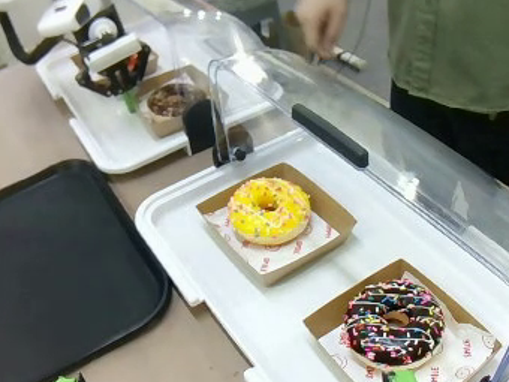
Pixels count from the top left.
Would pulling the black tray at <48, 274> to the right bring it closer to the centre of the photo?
Yes.
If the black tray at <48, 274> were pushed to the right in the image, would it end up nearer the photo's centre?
Yes.
